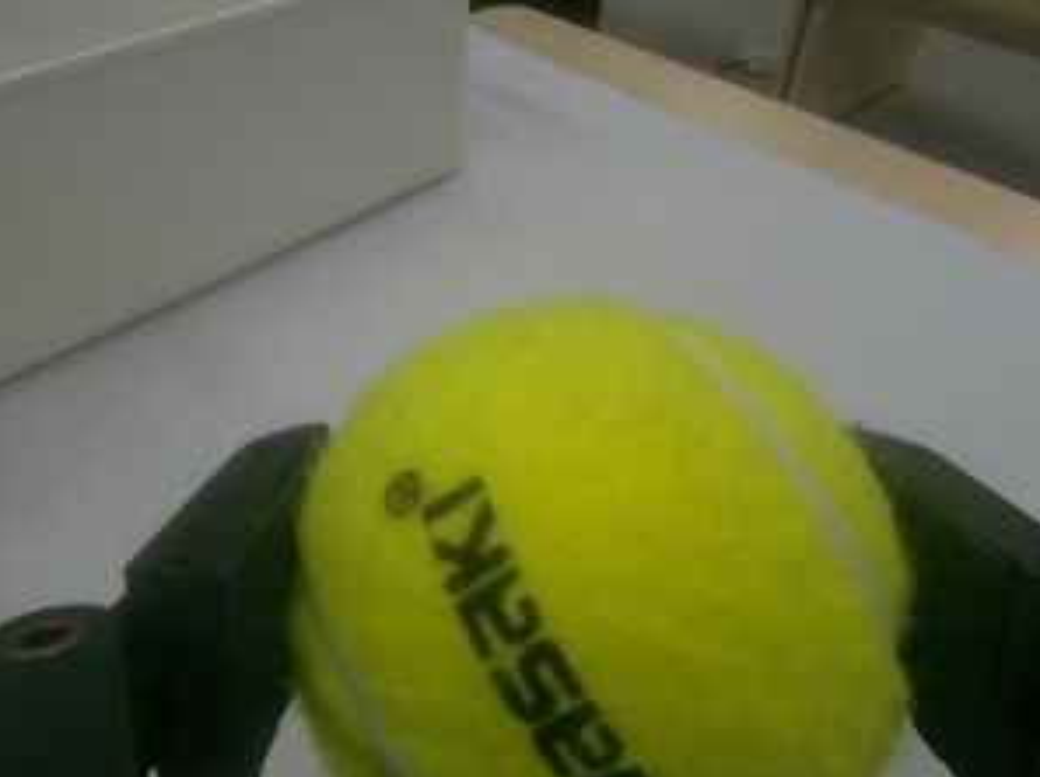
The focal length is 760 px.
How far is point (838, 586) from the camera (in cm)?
6.4
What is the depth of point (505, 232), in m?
0.326
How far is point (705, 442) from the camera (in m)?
0.064
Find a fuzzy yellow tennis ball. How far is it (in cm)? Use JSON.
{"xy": [600, 596], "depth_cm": 6.1}
